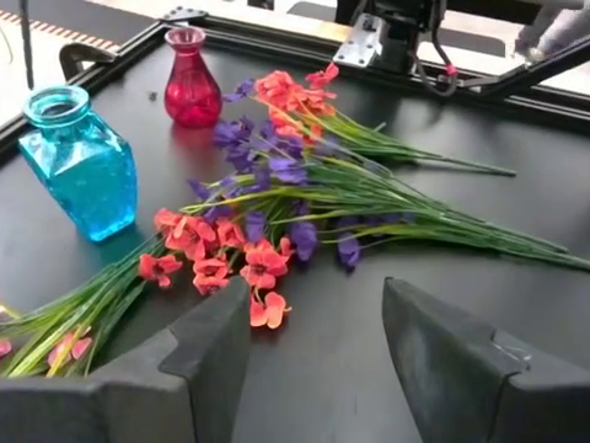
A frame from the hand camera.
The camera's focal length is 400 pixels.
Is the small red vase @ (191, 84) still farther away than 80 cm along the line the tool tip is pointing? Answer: no
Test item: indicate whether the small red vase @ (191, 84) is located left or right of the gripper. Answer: left
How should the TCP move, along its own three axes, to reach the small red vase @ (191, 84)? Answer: left 11.6 cm, up 5.2 cm, forward 38.3 cm
